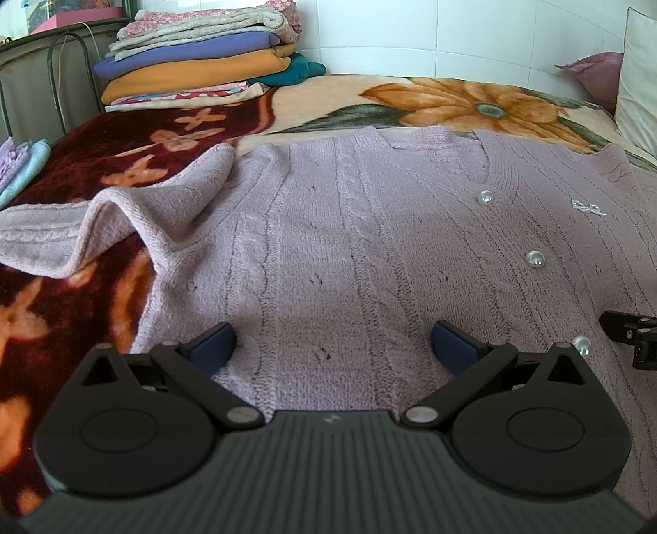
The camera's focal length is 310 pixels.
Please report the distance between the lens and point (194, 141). 0.38 m.
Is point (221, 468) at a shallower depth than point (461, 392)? Yes.
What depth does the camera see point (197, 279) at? 0.17 m.
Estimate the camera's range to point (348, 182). 0.25 m.
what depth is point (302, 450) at 0.05 m.
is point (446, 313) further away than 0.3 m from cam No.
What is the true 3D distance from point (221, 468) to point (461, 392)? 0.06 m.
